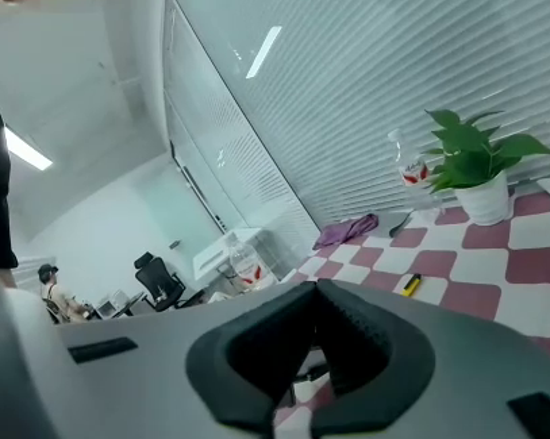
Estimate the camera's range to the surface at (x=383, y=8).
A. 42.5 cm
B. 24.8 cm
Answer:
B. 24.8 cm
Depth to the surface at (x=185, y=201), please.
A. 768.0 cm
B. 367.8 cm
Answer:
B. 367.8 cm
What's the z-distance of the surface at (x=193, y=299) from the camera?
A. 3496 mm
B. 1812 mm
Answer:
A. 3496 mm
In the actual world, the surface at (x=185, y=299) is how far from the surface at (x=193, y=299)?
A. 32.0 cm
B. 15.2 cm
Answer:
B. 15.2 cm
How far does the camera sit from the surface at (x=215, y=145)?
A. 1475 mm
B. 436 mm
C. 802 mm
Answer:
A. 1475 mm
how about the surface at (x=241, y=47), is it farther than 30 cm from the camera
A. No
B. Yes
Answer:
B. Yes
